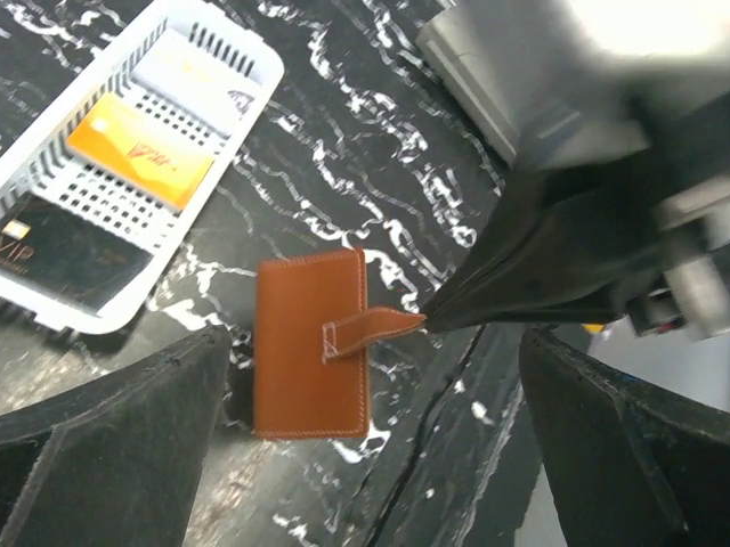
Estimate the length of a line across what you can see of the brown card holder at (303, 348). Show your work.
Real size ≈ 10.1 cm
Opposite edges: (338, 252), (338, 437)
Size in pixels = 437 − 252 = 185 px
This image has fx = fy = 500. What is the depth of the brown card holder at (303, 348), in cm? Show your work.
Depth = focal length × real size / size in pixels = 500 × 10.1 / 185 = 27.3 cm
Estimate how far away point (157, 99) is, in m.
0.39
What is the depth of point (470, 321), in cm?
20.2
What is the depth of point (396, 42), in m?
0.57
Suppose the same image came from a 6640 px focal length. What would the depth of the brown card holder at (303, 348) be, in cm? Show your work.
Depth = focal length × real size / size in pixels = 6640 × 10.1 / 185 = 362.5 cm
